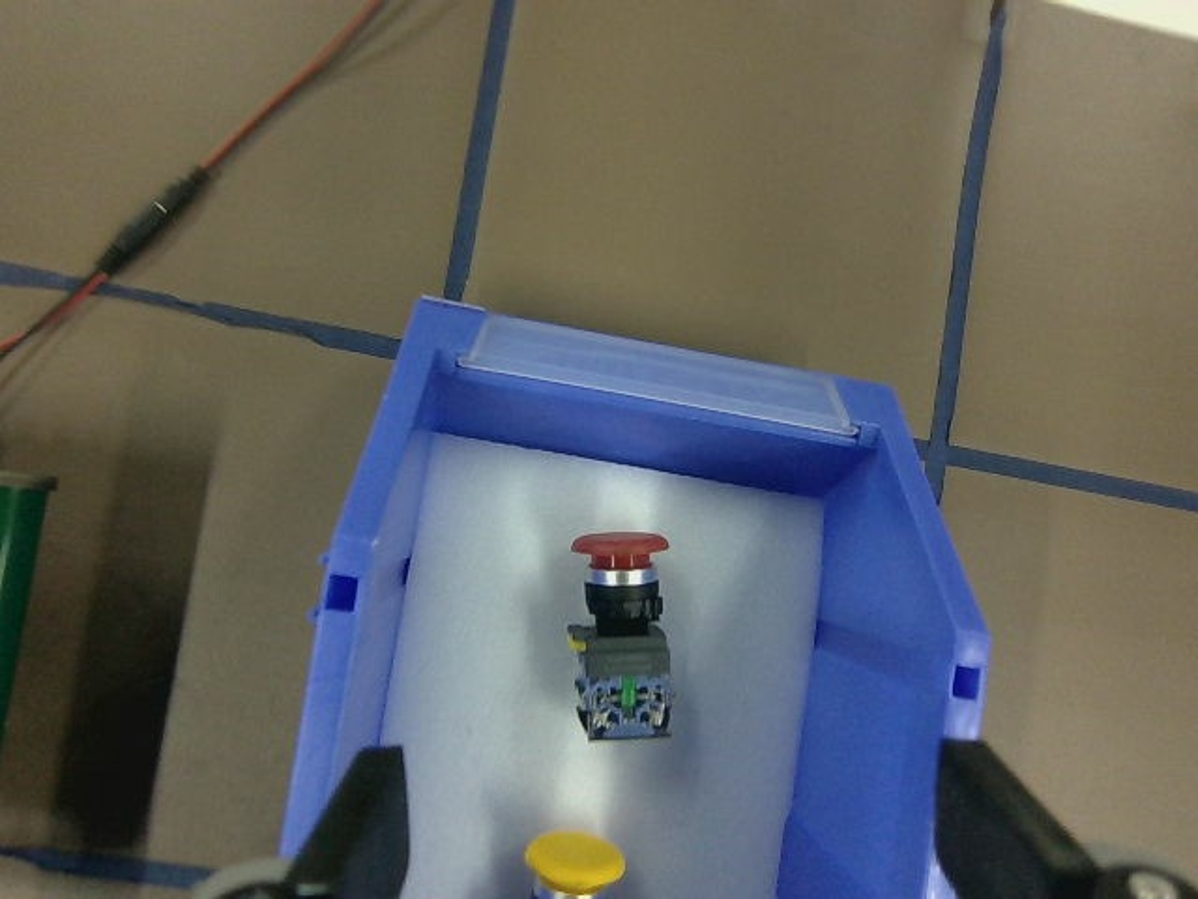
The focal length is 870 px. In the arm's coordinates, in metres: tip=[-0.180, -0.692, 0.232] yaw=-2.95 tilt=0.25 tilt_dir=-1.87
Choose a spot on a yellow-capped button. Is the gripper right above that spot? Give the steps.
Yellow-capped button: at (575, 862)
Going straight down, the gripper lands at: (585, 662)
Error right in the image ≈ -0.004 m
Error up in the image ≈ -0.076 m
Image right, in the arm's axes = (cos(yaw), sin(yaw)) = (cos(-2.95), sin(-2.95)) = (-0.982, -0.190)
Image up, in the arm's axes = (-sin(yaw), cos(yaw)) = (0.190, -0.982)
Move = error right × image right + error up × image up = -0.004 × (-0.982, -0.190) + (-0.076) × (0.190, -0.982) = (-0.011, 0.075) m
Target = tip + move = (-0.180, -0.692) + (-0.011, 0.075) = (-0.191, -0.617) m
Distance to move = √((-0.011)² + 0.075²) = 0.076 m
Lined up (within 0.02 m)? 0.076 ≥ 0.02, so no
